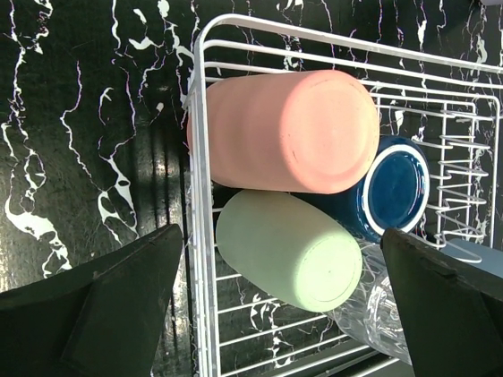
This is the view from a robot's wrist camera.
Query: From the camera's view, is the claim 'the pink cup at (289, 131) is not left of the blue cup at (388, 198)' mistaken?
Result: yes
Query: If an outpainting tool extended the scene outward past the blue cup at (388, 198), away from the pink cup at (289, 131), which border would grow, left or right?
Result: right
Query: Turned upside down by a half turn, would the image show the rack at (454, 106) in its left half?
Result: yes
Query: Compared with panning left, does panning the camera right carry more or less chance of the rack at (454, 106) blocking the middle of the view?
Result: more
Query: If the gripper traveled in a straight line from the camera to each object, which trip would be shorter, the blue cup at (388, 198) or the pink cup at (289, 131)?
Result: the pink cup
